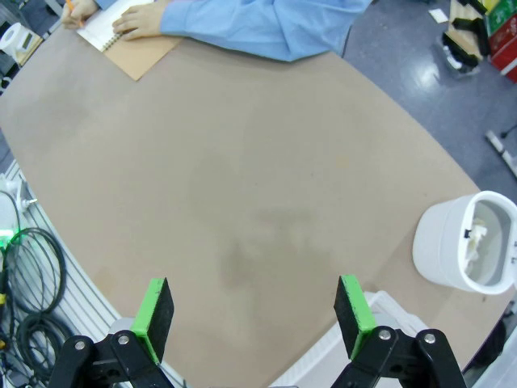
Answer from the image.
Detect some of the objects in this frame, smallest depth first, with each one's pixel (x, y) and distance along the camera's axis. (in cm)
- white plastic bin: [467, 242]; 30.1 cm
- white plastic box: [321, 365]; 41.4 cm
- spiral notebook: [136, 57]; 50.2 cm
- coiled black cable: [33, 277]; 60.0 cm
- white paper piece: [439, 15]; 145.5 cm

